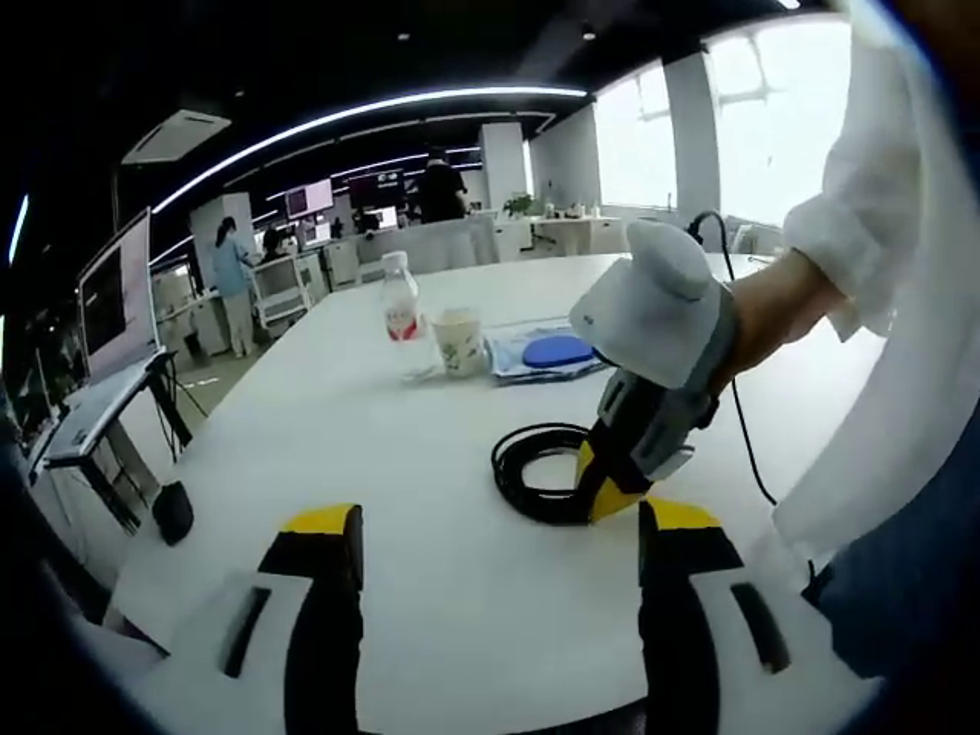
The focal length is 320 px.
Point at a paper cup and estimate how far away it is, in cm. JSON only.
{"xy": [457, 325], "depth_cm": 39.6}
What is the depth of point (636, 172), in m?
3.15
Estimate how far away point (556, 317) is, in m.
0.60
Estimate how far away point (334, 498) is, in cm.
26.0
